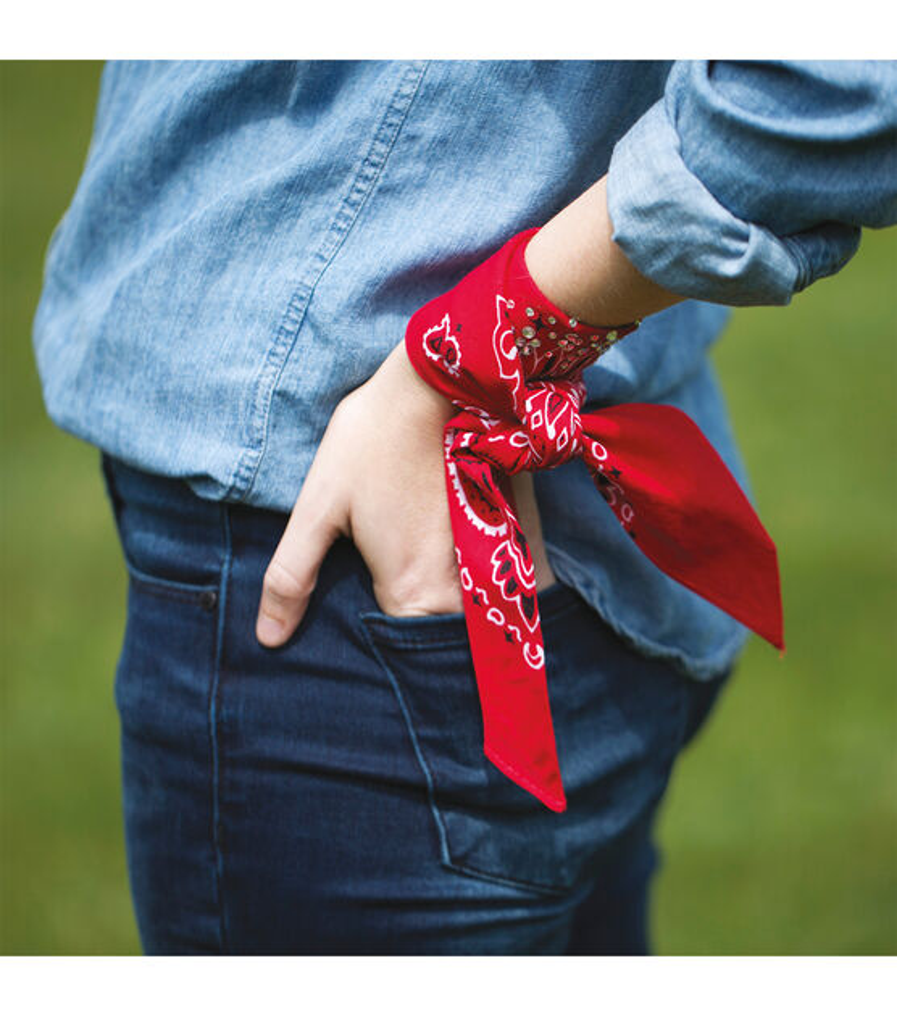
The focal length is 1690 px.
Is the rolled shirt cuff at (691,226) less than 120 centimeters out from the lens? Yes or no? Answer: yes
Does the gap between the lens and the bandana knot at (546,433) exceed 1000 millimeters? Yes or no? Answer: no
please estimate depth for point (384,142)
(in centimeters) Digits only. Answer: 78.8
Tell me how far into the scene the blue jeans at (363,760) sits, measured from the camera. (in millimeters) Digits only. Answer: 828
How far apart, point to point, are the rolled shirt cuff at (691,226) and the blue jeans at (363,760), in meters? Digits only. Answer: 0.303
